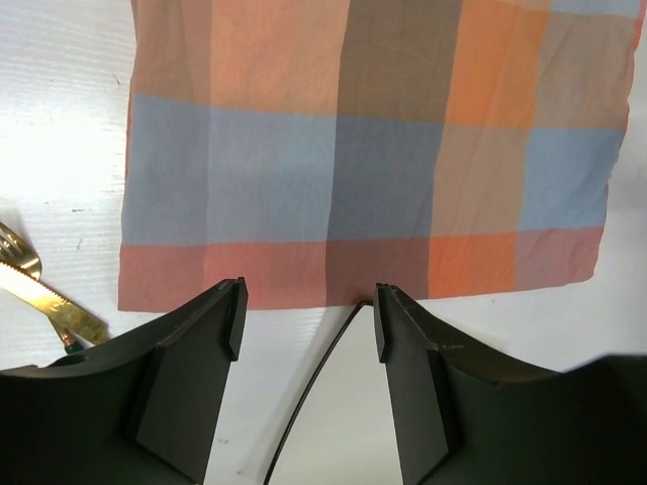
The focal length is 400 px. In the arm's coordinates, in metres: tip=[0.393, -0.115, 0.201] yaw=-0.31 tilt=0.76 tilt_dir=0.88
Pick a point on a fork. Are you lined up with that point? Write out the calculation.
Fork: pixel (16, 253)
Going straight down, the gripper lands at: (242, 228)
Gap right in the image ≈ -0.156 m
Gap up in the image ≈ -0.012 m
Image right, in the arm's axes = (cos(yaw), sin(yaw)) = (cos(-0.31), sin(-0.31)) = (0.952, -0.305)
Image up, in the arm's axes = (-sin(yaw), cos(yaw)) = (0.305, 0.952)
Move = gap right × image right + gap up × image up = -0.156 × (0.952, -0.305) + (-0.012) × (0.305, 0.952) = (-0.152, 0.036) m
New position = tip + move = (0.393, -0.115) + (-0.152, 0.036) = (0.241, -0.079) m
Distance to move = √((-0.152)² + 0.036²) = 0.156 m
Lined up (within 0.02 m)? 0.156 ≥ 0.02, so no
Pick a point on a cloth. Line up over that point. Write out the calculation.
Cloth: pixel (327, 149)
Going straight down, the gripper lands at: (242, 228)
Gap right in the image ≈ 0.068 m
Gap up in the image ≈ 0.062 m
Image right, in the arm's axes = (cos(yaw), sin(yaw)) = (cos(-0.31), sin(-0.31)) = (0.952, -0.305)
Image up, in the arm's axes = (-sin(yaw), cos(yaw)) = (0.305, 0.952)
Move = gap right × image right + gap up × image up = 0.068 × (0.952, -0.305) + 0.062 × (0.305, 0.952) = (0.084, 0.038) m
New position = tip + move = (0.393, -0.115) + (0.084, 0.038) = (0.477, -0.077) m
Distance to move = √(0.084² + 0.038²) = 0.092 m
Lined up to begin with (within 0.02 m)? 0.092 ≥ 0.02, so no
